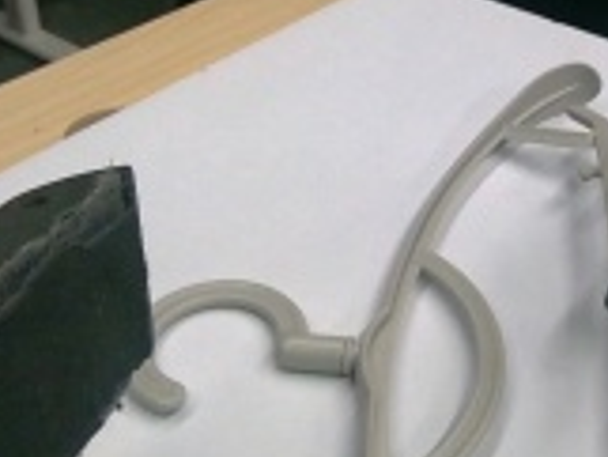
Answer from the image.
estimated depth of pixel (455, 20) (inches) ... 21
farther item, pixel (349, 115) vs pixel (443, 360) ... pixel (349, 115)
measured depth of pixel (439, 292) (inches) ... 13
